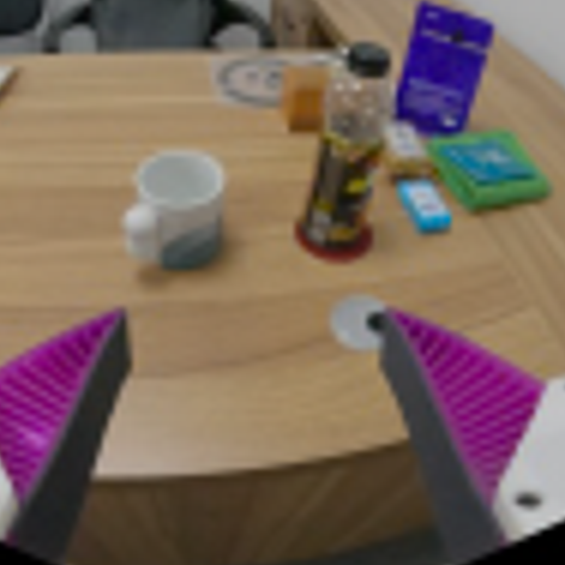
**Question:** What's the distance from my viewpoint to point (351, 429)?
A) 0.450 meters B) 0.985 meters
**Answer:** A)

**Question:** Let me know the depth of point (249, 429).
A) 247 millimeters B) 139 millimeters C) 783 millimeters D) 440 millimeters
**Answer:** D)

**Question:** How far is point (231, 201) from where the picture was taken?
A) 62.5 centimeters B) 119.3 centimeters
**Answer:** A)

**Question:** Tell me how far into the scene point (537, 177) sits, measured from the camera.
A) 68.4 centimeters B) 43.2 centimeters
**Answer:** A)

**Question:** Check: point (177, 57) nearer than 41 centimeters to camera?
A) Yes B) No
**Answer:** B)

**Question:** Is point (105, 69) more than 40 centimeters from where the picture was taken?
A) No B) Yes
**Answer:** B)

